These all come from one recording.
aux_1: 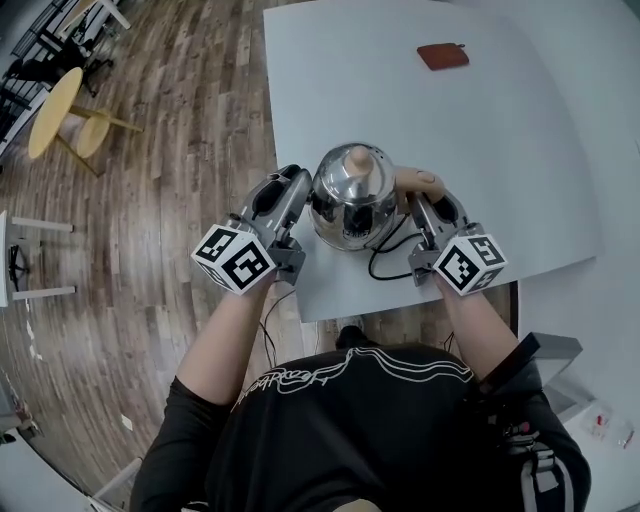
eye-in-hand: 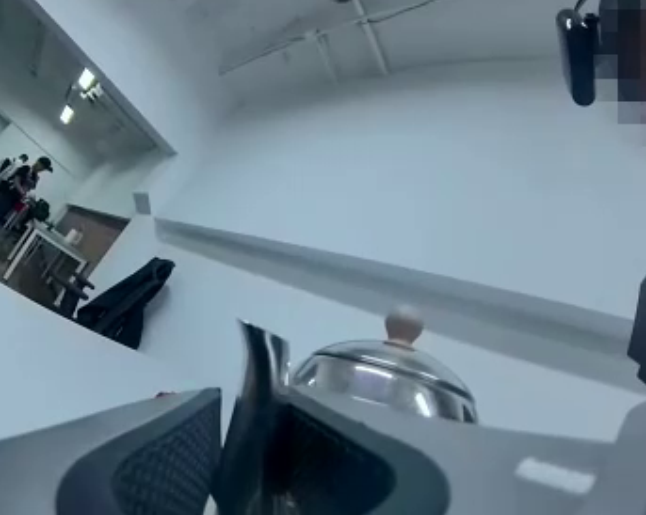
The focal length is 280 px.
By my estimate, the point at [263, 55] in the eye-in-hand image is 6.9 ft from the camera.
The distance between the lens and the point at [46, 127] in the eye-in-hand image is 11.4 ft.
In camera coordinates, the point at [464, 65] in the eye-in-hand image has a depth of 5.4 ft.
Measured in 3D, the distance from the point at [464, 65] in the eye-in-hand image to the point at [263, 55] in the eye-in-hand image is 5.2 ft.
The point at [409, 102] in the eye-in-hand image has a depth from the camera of 5.3 ft.
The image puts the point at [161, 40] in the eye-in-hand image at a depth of 6.2 ft.
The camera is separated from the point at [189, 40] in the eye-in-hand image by 6.9 ft.
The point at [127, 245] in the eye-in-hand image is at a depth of 6.8 ft.
